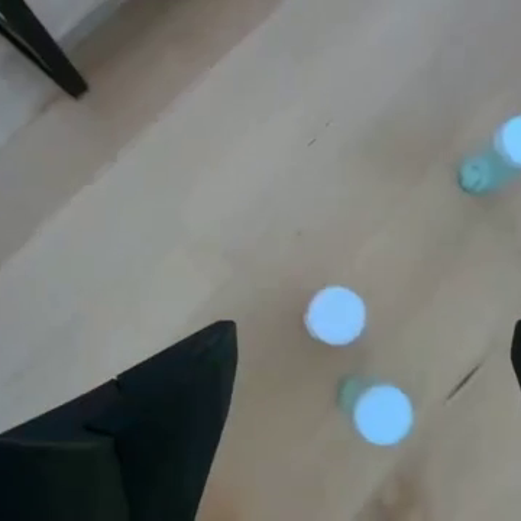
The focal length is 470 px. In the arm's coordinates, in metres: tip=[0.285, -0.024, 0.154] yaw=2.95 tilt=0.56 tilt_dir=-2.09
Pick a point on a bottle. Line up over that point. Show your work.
Bottle: at (520, 146)
Spot straight below the gripper: (293, 348)
Error right in the image ≈ 0.107 m
Error up in the image ≈ 0.100 m
Image right, in the arm's axes = (cos(yaw), sin(yaw)) = (cos(2.95), sin(2.95)) = (-0.982, 0.190)
Image up, in the arm's axes = (-sin(yaw), cos(yaw)) = (-0.190, -0.982)
Move = error right × image right + error up × image up = 0.107 × (-0.982, 0.190) + 0.100 × (-0.190, -0.982) = (-0.124, -0.078) m
Target = tip + move = (0.285, -0.024) + (-0.124, -0.078) = (0.161, -0.102) m
Distance to move = √((-0.124)² + (-0.078)²) = 0.146 m
Lined up already (within 0.02 m)? 0.146 ≥ 0.02, so no
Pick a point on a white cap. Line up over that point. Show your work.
White cap: at (336, 313)
Spot straight below the gripper: (293, 348)
Error right in the image ≈ 0.012 m
Error up in the image ≈ 0.016 m
Image right, in the arm's axes = (cos(yaw), sin(yaw)) = (cos(2.95), sin(2.95)) = (-0.982, 0.190)
Image up, in the arm's axes = (-sin(yaw), cos(yaw)) = (-0.190, -0.982)
Move = error right × image right + error up × image up = 0.012 × (-0.982, 0.190) + 0.016 × (-0.190, -0.982) = (-0.015, -0.013) m
Target = tip + move = (0.285, -0.024) + (-0.015, -0.013) = (0.270, -0.037) m
Distance to move = √((-0.015)² + (-0.013)²) = 0.01985 m
Lined up already (within 0.02 m)? 0.01985 < 0.02, so yes
